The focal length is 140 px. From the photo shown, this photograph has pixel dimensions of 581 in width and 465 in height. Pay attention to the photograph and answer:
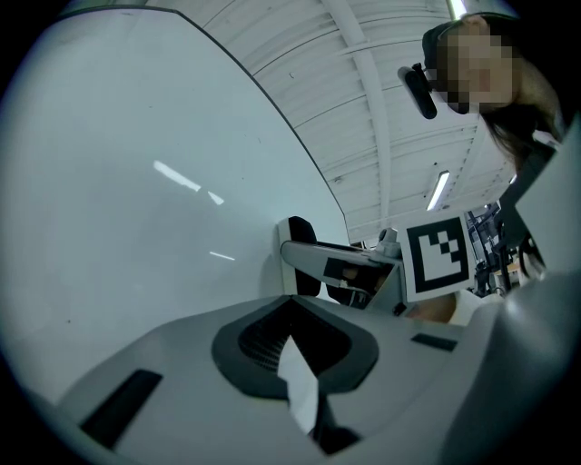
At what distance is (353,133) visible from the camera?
1.415 m

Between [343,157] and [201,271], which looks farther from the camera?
[343,157]

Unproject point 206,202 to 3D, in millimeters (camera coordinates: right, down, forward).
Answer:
(-78, -27, 113)

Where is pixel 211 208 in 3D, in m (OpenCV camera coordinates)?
(-0.075, -0.022, 0.116)

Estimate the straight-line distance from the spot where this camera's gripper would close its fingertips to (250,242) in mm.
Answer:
77

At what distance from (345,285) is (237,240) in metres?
0.118

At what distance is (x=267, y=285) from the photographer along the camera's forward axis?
152 millimetres

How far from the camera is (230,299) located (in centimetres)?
11.0

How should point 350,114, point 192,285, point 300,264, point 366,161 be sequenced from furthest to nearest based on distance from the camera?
point 366,161 > point 350,114 > point 300,264 > point 192,285

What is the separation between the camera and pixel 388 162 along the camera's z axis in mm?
1649

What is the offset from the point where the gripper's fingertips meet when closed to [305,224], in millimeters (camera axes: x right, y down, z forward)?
(12, -63, 84)

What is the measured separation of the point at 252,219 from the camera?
15.9cm

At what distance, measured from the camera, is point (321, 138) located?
1531 millimetres

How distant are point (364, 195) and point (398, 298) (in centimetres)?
265.9

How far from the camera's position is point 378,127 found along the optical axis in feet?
4.129

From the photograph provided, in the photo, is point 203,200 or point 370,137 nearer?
point 203,200

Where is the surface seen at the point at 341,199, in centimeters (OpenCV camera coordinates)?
(94.0, -60.6, 243.9)

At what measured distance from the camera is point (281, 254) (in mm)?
172

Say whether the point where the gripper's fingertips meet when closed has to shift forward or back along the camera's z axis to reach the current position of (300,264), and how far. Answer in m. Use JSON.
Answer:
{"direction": "forward", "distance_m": 0.042}

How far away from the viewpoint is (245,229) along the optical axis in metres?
0.146

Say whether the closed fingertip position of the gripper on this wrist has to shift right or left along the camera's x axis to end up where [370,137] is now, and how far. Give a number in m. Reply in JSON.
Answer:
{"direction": "right", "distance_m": 1.015}

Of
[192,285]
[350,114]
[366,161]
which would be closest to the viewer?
[192,285]

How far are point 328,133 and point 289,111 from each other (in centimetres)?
54.6

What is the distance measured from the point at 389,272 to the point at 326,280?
6.2 cm

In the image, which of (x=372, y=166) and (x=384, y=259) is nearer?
(x=384, y=259)

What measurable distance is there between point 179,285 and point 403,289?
0.568 ft

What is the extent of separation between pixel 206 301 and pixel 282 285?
10.3cm
